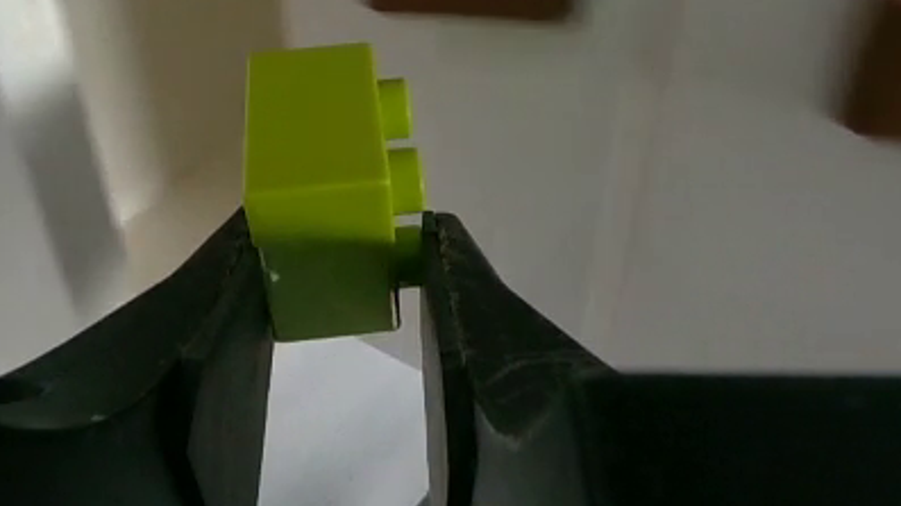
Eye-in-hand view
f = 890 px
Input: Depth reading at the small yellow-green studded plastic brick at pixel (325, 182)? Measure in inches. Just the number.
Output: 4.9
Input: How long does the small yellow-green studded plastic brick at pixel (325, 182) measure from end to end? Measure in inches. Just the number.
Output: 1.8
